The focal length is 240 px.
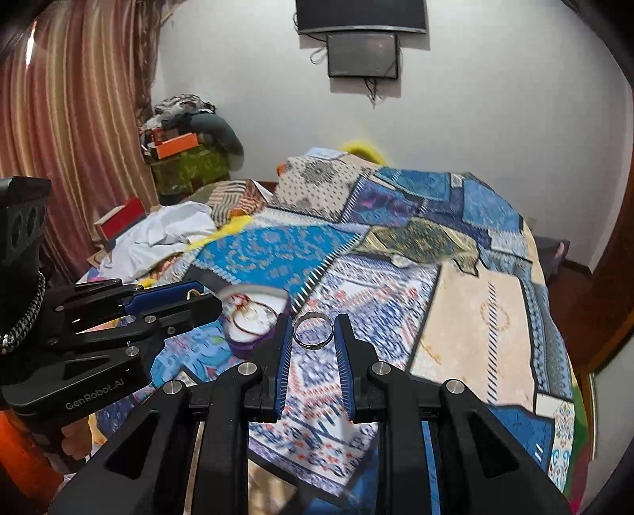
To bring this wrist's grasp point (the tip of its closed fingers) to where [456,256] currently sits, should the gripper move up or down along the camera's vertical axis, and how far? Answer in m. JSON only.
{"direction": "up", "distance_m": 0.047}

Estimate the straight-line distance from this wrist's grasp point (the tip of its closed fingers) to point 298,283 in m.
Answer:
0.230

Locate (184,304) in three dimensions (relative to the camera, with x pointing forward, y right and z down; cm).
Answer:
(12.7, -7.2, 2.4)

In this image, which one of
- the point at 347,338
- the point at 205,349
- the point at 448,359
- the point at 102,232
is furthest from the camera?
the point at 102,232

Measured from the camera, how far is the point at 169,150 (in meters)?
1.244

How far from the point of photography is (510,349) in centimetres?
21.2

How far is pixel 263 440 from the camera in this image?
0.484 ft

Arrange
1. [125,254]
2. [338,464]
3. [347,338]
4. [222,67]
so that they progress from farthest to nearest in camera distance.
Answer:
[222,67] → [125,254] → [338,464] → [347,338]

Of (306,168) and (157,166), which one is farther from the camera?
(157,166)

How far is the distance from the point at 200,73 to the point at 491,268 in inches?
83.28

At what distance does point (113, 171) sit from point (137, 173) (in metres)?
0.203

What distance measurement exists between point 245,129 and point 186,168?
517 mm

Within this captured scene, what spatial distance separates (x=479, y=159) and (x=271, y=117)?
1350 mm

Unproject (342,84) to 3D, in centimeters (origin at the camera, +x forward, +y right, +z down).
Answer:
(114.3, 19.6, -103.8)

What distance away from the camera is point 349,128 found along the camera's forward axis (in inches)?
51.68

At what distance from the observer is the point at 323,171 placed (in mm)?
663

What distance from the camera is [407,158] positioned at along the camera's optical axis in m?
1.289

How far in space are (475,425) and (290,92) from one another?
65.89 inches

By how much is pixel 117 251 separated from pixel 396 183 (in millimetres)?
996

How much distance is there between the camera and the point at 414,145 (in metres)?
1.223

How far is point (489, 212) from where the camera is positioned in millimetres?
555

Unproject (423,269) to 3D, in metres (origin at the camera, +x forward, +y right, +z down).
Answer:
(0.313, 0.158, 0.011)

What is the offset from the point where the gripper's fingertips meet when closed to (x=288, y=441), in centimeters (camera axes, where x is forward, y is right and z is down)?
(1.9, -1.6, 9.8)

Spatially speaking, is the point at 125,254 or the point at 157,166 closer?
the point at 125,254

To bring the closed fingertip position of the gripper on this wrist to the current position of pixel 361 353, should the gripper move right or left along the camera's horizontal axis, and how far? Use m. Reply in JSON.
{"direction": "right", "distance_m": 0.018}

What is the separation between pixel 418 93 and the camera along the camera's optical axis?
3.337 feet

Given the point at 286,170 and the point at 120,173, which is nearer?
the point at 286,170
